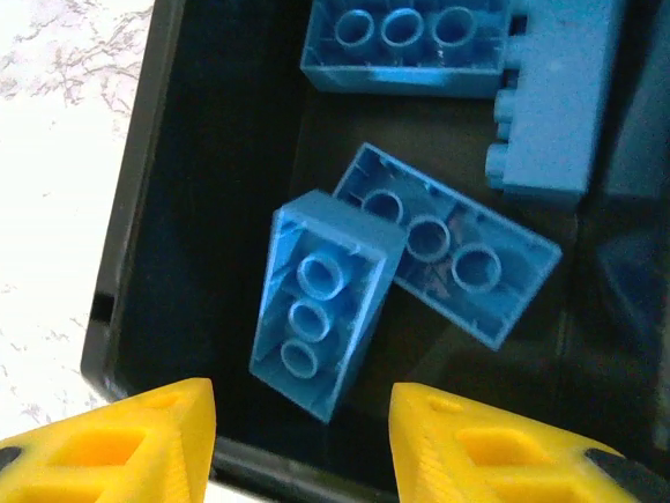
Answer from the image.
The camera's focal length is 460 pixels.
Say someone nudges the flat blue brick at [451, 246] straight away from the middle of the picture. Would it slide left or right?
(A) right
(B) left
(A)
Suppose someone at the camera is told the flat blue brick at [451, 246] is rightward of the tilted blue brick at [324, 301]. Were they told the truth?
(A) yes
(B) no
(A)
